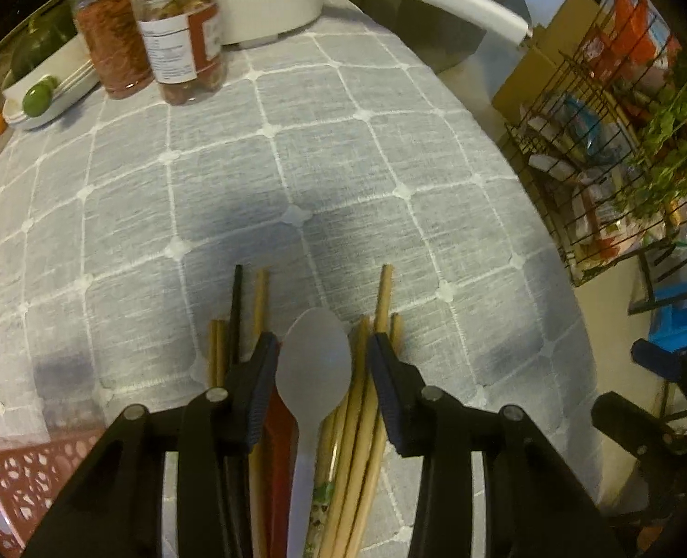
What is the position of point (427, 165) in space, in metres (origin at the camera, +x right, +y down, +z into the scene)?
(0.062, -0.081, 0.186)

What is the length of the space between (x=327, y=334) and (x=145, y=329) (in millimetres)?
100

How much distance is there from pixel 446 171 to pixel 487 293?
0.092 m

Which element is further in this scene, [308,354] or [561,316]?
[561,316]

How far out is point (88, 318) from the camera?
0.117 m

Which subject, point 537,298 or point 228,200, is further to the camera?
point 537,298

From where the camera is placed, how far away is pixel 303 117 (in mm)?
179

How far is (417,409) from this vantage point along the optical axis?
0.074 metres

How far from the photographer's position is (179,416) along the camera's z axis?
6.5 cm

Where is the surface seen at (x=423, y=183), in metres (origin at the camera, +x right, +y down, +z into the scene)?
(0.056, -0.065, 0.181)

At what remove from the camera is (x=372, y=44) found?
0.221m

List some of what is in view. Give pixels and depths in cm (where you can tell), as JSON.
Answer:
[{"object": "pink perforated basket", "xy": [18, 478]}, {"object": "black chopstick", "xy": [235, 299], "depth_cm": 13.9}, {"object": "red spoon", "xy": [280, 441], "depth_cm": 12.1}, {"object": "white plastic spoon", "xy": [313, 363], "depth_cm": 12.3}, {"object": "fruit dish", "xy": [41, 96]}]

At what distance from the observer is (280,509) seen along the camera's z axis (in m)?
0.105

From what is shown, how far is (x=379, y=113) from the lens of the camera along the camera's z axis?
19.2 centimetres

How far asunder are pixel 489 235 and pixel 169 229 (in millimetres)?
210

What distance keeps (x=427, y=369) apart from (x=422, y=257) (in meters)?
0.066

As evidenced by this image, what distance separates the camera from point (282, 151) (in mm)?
169
